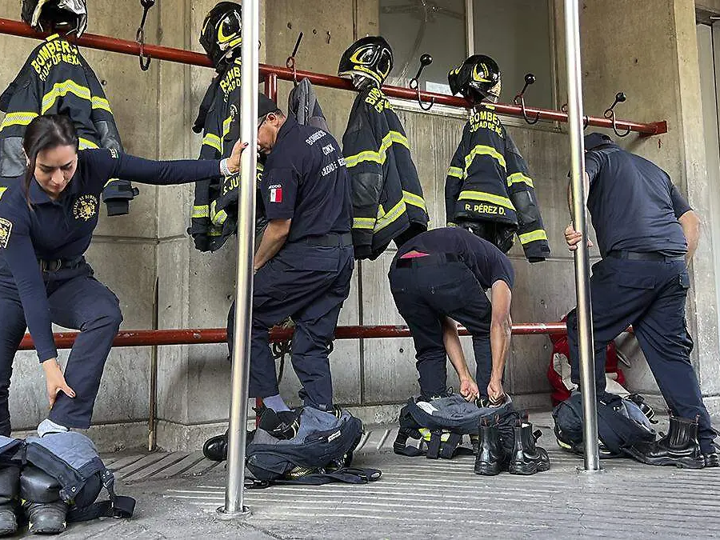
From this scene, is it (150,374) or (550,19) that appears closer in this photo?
(150,374)

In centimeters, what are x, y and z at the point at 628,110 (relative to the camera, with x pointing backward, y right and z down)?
(-606, 216, -129)

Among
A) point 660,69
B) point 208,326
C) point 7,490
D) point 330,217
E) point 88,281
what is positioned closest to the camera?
point 7,490

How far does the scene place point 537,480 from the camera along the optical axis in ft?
10.1

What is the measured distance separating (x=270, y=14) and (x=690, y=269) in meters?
3.56

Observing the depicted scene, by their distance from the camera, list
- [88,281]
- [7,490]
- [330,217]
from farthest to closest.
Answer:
[330,217] > [88,281] > [7,490]

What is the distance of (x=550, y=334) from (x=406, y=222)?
1495 millimetres

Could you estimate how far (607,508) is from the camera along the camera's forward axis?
256cm

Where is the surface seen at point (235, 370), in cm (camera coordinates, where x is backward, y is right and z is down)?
(-246, -42, 34)

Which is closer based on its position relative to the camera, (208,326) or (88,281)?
(88,281)

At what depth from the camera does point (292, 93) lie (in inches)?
167

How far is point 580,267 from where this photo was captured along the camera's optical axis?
129 inches

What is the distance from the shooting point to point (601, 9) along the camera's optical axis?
6163mm

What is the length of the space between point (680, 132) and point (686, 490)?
357cm

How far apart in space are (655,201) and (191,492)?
8.71 feet

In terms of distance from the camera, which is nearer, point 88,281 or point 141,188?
point 88,281

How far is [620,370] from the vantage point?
18.9ft

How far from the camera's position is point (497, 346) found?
367cm

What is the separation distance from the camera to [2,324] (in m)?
2.57

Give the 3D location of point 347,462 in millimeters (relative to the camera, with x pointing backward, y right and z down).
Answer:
(-3334, -57, 876)

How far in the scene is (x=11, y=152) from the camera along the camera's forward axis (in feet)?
10.6

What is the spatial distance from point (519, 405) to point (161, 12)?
398cm

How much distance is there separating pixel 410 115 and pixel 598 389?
2772 millimetres
